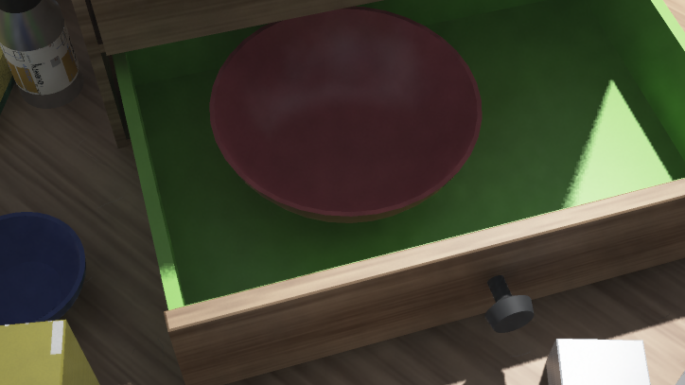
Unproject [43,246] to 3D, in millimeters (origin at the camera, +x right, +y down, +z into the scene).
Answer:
(-186, 34, 591)

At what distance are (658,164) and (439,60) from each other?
0.543 ft

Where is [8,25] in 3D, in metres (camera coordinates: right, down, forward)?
(-0.213, -0.107, 0.606)

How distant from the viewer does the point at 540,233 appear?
50.5cm

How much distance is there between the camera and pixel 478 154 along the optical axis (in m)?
0.635

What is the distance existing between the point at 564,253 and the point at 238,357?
19.3cm

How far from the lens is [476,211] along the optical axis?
608mm

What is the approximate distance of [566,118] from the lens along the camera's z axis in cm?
65.3

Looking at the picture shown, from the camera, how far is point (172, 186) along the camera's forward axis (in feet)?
2.026

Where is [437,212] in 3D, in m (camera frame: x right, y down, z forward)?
(0.062, 0.013, 0.608)

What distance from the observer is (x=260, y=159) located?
61.3 cm

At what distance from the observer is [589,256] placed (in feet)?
1.794

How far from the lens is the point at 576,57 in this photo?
0.686 metres

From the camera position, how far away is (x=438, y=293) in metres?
0.527
